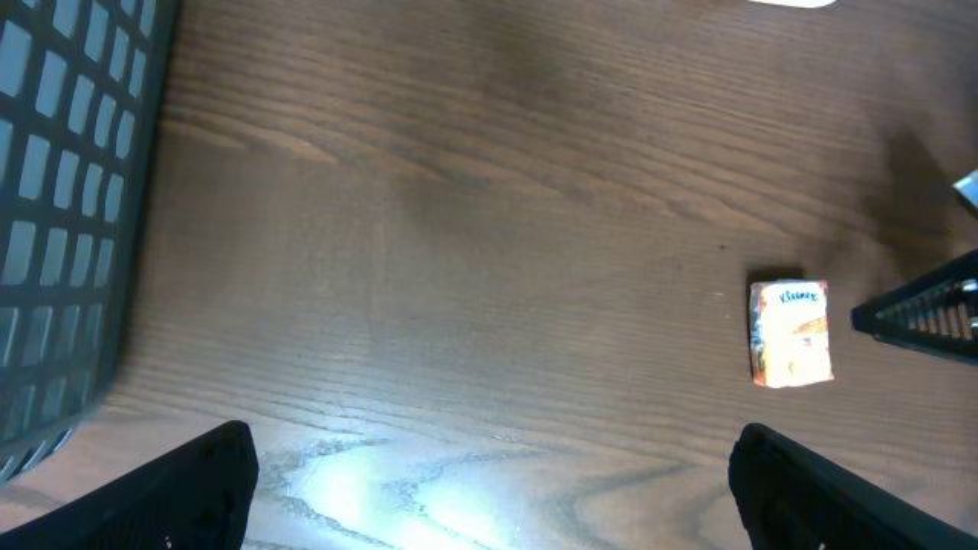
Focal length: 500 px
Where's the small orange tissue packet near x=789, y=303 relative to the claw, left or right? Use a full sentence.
Relative to the end effector, the small orange tissue packet near x=789, y=303 falls on the right.
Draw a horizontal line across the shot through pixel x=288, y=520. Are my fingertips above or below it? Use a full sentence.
In the shot, the fingertips are above pixel x=288, y=520.
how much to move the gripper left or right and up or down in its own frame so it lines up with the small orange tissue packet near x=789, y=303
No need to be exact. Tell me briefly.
It's 209 mm right and 99 mm down.
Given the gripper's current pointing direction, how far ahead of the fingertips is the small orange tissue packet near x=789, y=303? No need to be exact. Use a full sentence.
Along the gripper's pointing direction, the small orange tissue packet near x=789, y=303 lies ahead of the fingertips by 234 mm.
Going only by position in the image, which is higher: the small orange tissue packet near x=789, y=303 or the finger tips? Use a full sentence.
The small orange tissue packet near x=789, y=303 is higher in the image.
